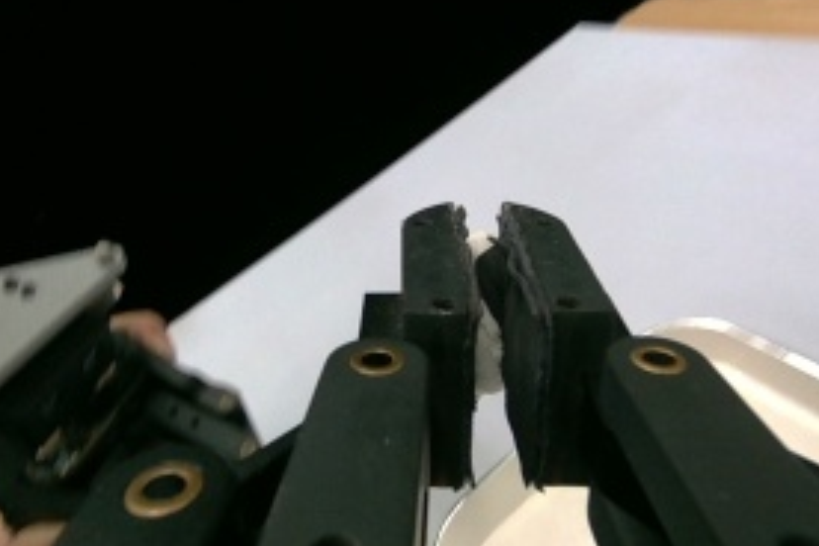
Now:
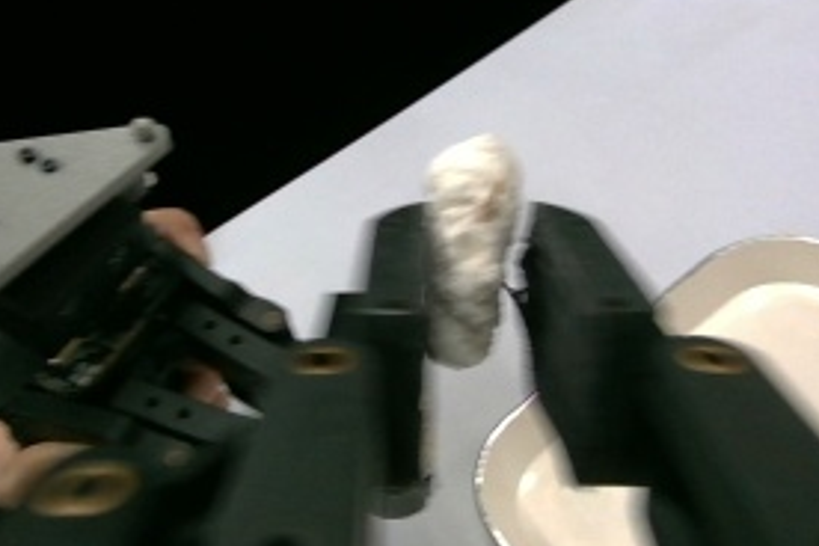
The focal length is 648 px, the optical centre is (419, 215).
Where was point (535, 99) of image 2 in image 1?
[484, 176]
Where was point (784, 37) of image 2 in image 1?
[700, 116]
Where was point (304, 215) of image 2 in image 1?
[272, 295]
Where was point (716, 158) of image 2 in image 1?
[642, 238]
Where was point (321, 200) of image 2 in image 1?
[289, 280]
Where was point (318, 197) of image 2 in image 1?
[286, 276]
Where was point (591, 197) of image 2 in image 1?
hidden
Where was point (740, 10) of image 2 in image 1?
[663, 88]
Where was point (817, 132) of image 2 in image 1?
[727, 212]
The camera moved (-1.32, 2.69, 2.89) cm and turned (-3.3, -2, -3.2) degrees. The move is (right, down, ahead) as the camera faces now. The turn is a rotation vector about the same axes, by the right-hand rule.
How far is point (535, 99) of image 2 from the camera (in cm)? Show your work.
In image 1: (484, 176)
Lens distortion: small
Without the rotation = (484, 176) rotated by (3.3, 2, 3.2) degrees = (510, 143)
Parallax in y = 143 - 99 = 44 px
Pixels from centre = 143 - 215 = -72 px
Depth = (focal length * move down - pixels from centre * move ahead) / parallax = (648 * 2.69 - (-72) * 2.89) / 44 = (1743.12 - (-208.08)) / 44 = 1951.2 / 44 = 44.3 cm
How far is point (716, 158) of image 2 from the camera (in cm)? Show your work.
In image 1: (642, 238)
Lens distortion: small
Without the rotation = (642, 238) rotated by (3.3, 2, 3.2) degrees = (667, 214)
Parallax in y = 214 - 158 = 56 px
Pixels from centre = 214 - 215 = -1 px
Depth = (focal length * move down - pixels from centre * move ahead) / parallax = (648 * 2.69 - (-1) * 2.89) / 56 = (1743.12 - (-2.89)) / 56 = 1746.01 / 56 = 31.2 cm
